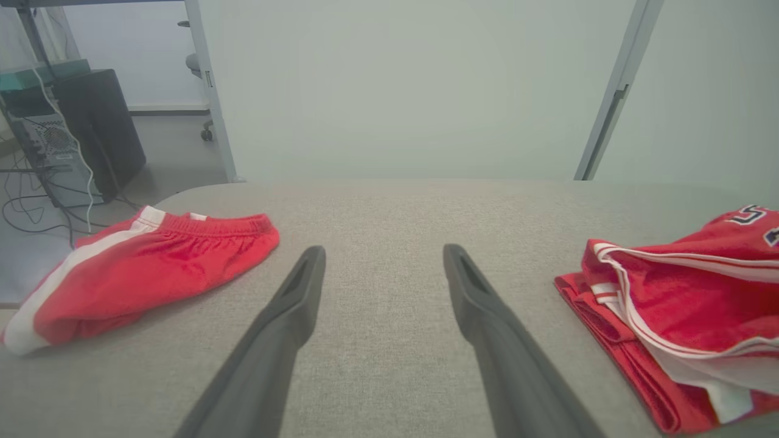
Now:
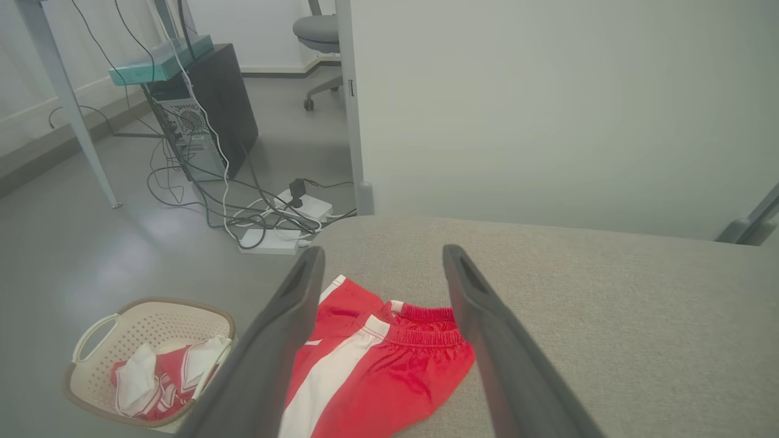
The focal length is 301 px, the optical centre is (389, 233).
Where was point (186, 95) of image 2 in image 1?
[50, 111]
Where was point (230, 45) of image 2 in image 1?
[110, 70]
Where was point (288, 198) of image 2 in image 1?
hidden
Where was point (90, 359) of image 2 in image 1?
out of view
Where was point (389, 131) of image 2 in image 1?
[254, 121]
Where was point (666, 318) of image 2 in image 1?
[462, 213]
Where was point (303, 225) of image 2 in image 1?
hidden
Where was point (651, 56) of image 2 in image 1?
[461, 43]
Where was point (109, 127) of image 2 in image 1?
out of view
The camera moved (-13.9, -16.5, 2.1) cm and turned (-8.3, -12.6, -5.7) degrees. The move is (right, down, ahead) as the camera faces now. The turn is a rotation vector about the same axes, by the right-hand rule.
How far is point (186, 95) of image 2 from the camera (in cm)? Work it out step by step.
Same point in image 1: (50, 111)
Lens distortion: too large to triangulate
Estimated depth ≈ 106.2 cm
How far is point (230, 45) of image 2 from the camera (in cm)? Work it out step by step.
Same point in image 1: (110, 70)
Lens distortion: too large to triangulate
Estimated depth ≈ 137.5 cm
